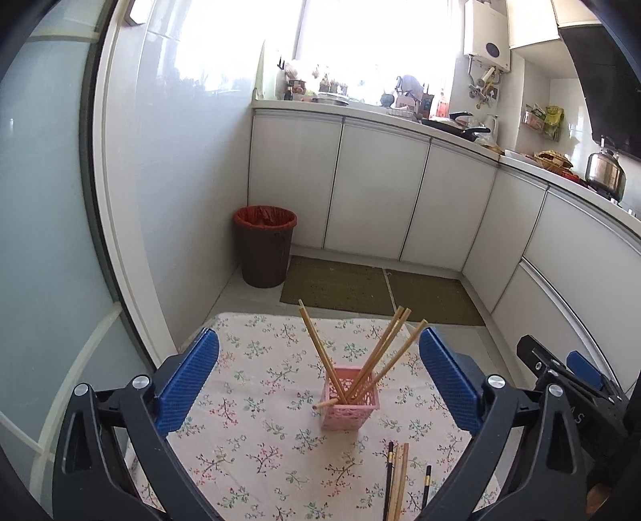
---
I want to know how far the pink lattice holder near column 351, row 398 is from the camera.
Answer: It's 13.7 inches away.
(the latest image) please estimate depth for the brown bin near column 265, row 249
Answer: Maybe 37.5 inches.
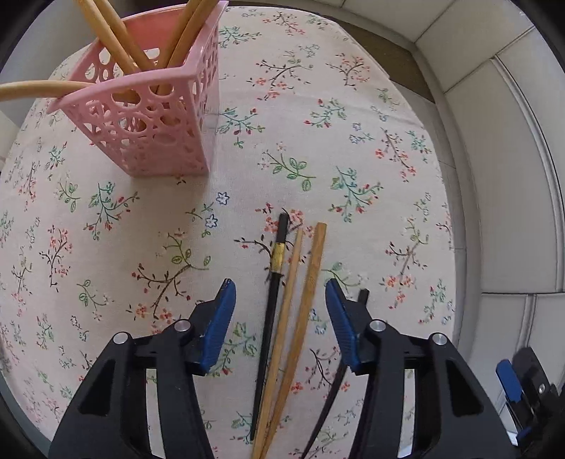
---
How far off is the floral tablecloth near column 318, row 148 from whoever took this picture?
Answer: Estimated at 6.8 inches.
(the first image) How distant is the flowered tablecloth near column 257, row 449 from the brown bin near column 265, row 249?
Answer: It's about 29.5 inches.
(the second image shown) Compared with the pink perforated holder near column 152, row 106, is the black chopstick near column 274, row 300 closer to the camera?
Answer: no
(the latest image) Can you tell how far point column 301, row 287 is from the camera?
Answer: Depth: 6.0 inches.
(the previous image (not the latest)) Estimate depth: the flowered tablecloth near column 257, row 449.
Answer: Depth: 11.7 inches.
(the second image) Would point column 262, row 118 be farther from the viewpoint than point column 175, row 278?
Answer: yes
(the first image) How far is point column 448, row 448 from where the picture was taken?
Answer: 12.1 inches.
